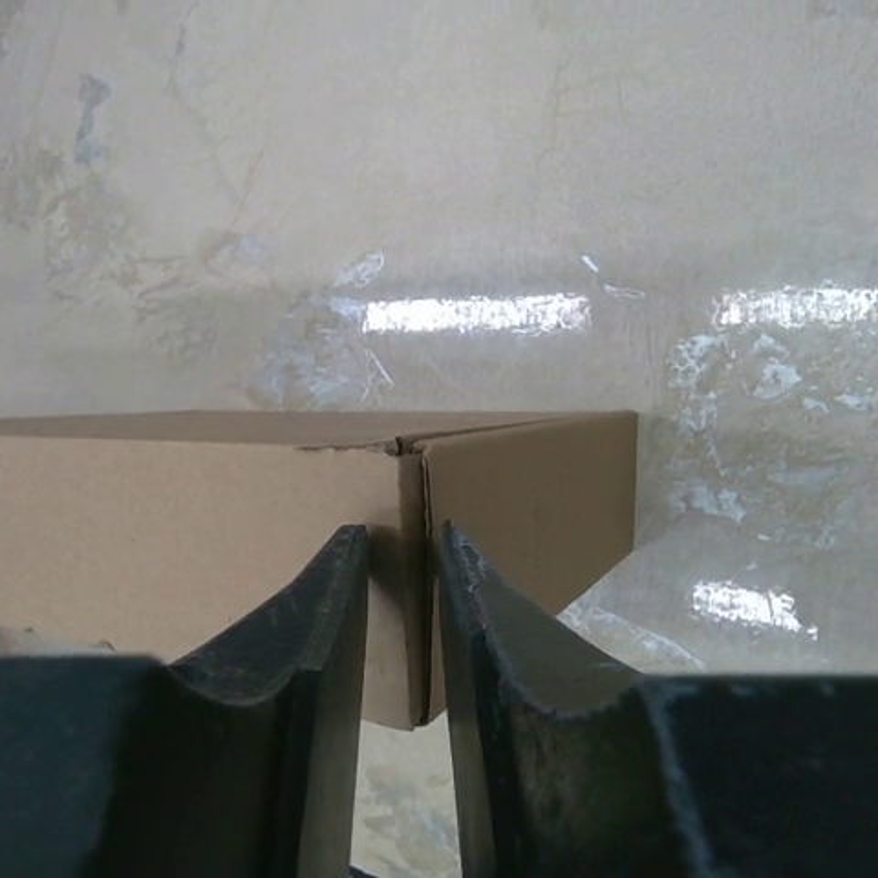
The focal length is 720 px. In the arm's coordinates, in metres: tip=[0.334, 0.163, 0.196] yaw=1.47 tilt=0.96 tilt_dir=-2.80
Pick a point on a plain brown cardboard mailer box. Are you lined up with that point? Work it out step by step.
Plain brown cardboard mailer box: at (128, 531)
Spot straight below the gripper: (493, 513)
Offset right in the image ≈ -0.083 m
Offset up in the image ≈ -0.005 m
Image right, in the arm's axes = (cos(yaw), sin(yaw)) = (cos(1.47), sin(1.47)) = (0.101, 0.995)
Image up, in the arm's axes = (-sin(yaw), cos(yaw)) = (-0.995, 0.101)
Move = offset right × image right + offset up × image up = -0.083 × (0.101, 0.995) + (-0.005) × (-0.995, 0.101) = (-0.003, -0.083) m
Target = tip + move = (0.334, 0.163) + (-0.003, -0.083) = (0.331, 0.080) m
Distance to move = √((-0.003)² + (-0.083)²) = 0.083 m
Lined up (within 0.02 m)? 0.083 ≥ 0.02, so no
